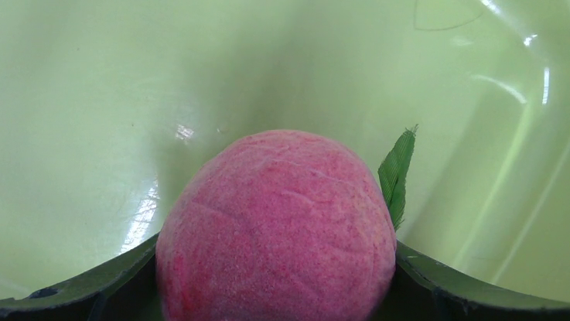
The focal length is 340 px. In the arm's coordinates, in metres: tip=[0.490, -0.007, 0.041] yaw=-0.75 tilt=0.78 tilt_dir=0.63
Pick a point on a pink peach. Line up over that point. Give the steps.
Pink peach: at (277, 240)
Where the gripper would land: (273, 228)
Offset right in the picture ≈ -0.011 m
Offset up in the picture ≈ 0.013 m, ignoring height (the point only appears below the landing spot because of the viewpoint)
Picture right, in the arm's axes = (cos(yaw), sin(yaw)) = (cos(-0.75), sin(-0.75)) = (0.732, -0.682)
Picture up, in the arm's axes = (-sin(yaw), cos(yaw)) = (0.682, 0.732)
Move = offset right × picture right + offset up × picture up = -0.011 × (0.732, -0.682) + 0.013 × (0.682, 0.732) = (0.001, 0.017) m
New position = tip + move = (0.490, -0.007) + (0.001, 0.017) = (0.491, 0.010) m
Distance to move = √(0.001² + 0.017²) = 0.017 m
Lined up before the move (within 0.02 m)? 0.017 < 0.02, so yes
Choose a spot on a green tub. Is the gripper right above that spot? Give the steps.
Green tub: at (98, 93)
Where the gripper would land: (273, 228)
Offset right in the picture ≈ -0.073 m
Offset up in the picture ≈ 0.059 m
Picture right, in the arm's axes = (cos(yaw), sin(yaw)) = (cos(-0.75), sin(-0.75)) = (0.732, -0.682)
Picture up, in the arm's axes = (-sin(yaw), cos(yaw)) = (0.682, 0.732)
Move = offset right × picture right + offset up × picture up = -0.073 × (0.732, -0.682) + 0.059 × (0.682, 0.732) = (-0.013, 0.093) m
New position = tip + move = (0.490, -0.007) + (-0.013, 0.093) = (0.477, 0.086) m
Distance to move = √((-0.013)² + 0.093²) = 0.094 m
Lined up (within 0.02 m)? 0.094 ≥ 0.02, so no
